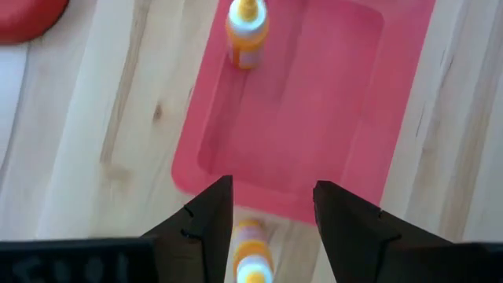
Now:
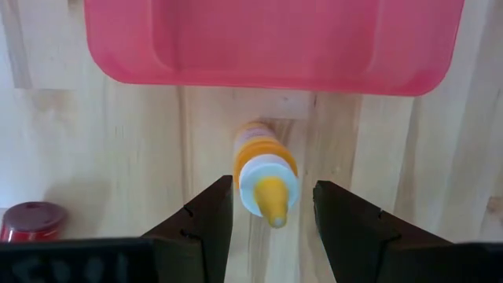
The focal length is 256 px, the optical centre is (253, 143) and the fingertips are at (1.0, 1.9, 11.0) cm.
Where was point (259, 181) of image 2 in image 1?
[249, 275]
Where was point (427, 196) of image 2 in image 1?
out of view
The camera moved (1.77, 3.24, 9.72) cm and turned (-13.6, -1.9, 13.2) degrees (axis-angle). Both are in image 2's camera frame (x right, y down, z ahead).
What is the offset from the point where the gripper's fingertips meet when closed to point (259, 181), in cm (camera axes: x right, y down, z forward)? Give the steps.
Match in image 1: (249, 275)
Lens distortion: small
With the camera's turn undone = (249, 275) rotated by (13.6, 1.9, -13.2) degrees = (279, 203)
Disparity in y = 203 − 181 = 22 px
Pixels from centre = 203 − 143 = 60 px
Depth = (focal length × move down − pixels from centre × move ahead) ÷ disparity = (256 × 3.24 − 60 × 9.72) ÷ 22 = (829.44 − 583.2) ÷ 22 = 246.24 ÷ 22 = 11.2 cm
Right of the camera = (x − centre x) × depth ÷ focal length = (259 − 253) × 11.2 ÷ 256 = 0.3 cm
Down from the camera = (y − centre y) × depth ÷ focal length = (181 − 143) × 11.2 ÷ 256 = 1.7 cm
From the fingertips = (right, down, depth) − fingertips = (0.3, 1.7, 11.2) − (1.0, 1.9, 11.0) = (-0.7, -0.2, 0.2) cm
If I closed now, would that point be between the fingertips? yes
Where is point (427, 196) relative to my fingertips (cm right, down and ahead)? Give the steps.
Match in image 1: out of view, so can't triangulate
Depth by eye ≈ 22.9 cm
Right of the camera ≈ 15.8 cm
Down from the camera ≈ 4.7 cm
From the fingertips = (right, down, depth) − fingertips = (15.8, 4.7, 22.9) − (1.0, 1.9, 11.0) = (14.8, 2.8, 11.9) cm
If I closed now, would that point be between the fingertips? no
